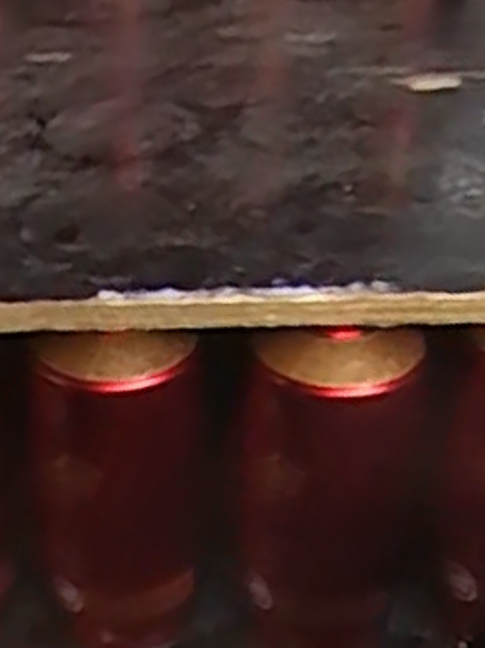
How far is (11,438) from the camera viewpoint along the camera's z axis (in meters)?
0.495

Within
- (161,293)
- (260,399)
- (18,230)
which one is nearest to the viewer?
(161,293)

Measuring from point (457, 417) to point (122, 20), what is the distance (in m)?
0.425

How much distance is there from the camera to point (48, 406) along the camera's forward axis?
0.481 m

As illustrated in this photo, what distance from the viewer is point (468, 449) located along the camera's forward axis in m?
0.506

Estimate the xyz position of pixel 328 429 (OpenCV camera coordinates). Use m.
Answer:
(0.040, 0.049, 0.526)

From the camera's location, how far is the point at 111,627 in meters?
0.556

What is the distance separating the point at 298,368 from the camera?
47.2 centimetres

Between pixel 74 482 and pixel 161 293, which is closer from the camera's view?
pixel 161 293

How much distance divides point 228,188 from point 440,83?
174 millimetres

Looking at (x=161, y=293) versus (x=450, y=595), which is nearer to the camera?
(x=161, y=293)

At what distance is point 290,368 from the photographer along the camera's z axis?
47.2cm

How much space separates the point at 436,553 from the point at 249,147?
0.213 metres

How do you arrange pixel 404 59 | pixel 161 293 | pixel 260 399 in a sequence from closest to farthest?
pixel 161 293 → pixel 260 399 → pixel 404 59

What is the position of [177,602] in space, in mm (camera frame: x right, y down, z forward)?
(-32, 138, 560)

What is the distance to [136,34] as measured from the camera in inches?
30.53

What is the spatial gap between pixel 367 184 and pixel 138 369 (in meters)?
0.135

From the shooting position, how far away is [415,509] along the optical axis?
0.532m

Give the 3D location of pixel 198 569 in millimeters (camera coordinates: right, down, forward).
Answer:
(-22, 121, 558)

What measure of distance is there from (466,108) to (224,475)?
0.746 ft

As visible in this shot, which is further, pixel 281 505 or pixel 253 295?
pixel 281 505

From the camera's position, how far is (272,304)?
424 millimetres

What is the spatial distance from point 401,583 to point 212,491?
0.103m
